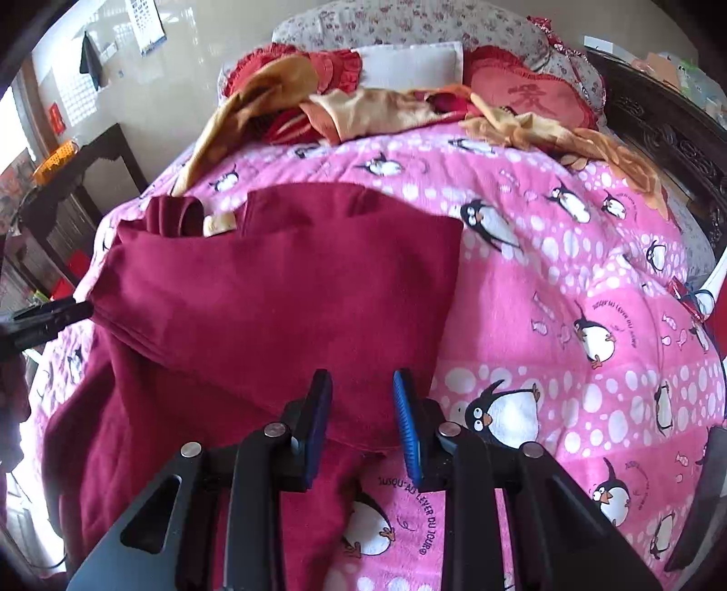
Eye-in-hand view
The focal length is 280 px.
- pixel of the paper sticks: Not found
- the pink penguin-print blanket at (567, 282)–pixel (143, 281) distance (centimetres): 40
